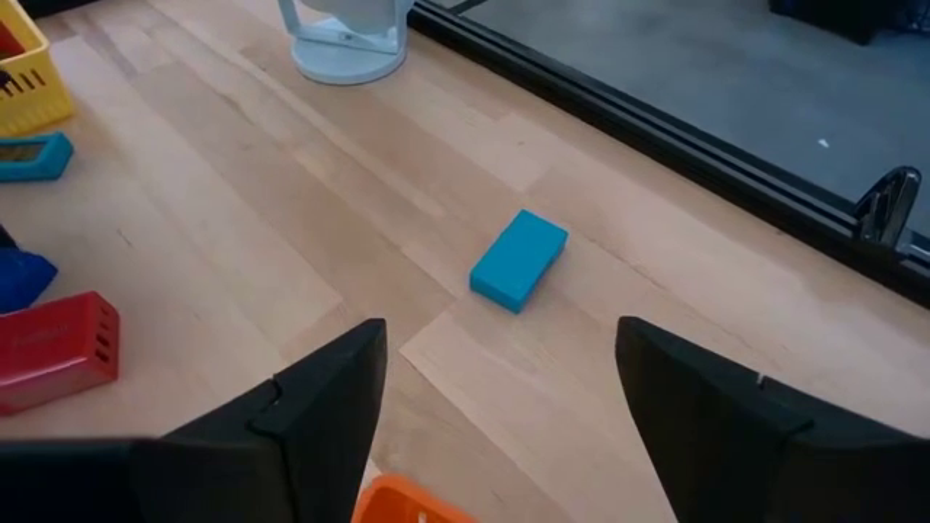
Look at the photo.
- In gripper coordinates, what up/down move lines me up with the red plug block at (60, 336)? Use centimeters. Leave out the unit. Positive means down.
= 6.3
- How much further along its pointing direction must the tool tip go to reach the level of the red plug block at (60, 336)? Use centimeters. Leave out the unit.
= 11.2
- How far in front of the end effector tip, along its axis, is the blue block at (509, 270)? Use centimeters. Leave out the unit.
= 16.2
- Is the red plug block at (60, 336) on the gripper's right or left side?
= left
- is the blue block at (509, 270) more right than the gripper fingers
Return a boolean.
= True
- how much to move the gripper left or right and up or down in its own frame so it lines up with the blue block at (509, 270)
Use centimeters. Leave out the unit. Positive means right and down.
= 1.6, 4.8
